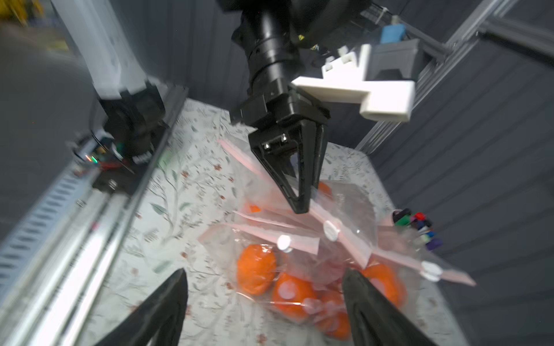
How far to the left or right of where the gripper is pointing is the orange at (256, 263) in cm? Digits only. Positive means right.
Answer: -2.1
Would the gripper still be short of the orange at (256, 263) after advancing 7 centimetres in the direction it points?
Answer: yep
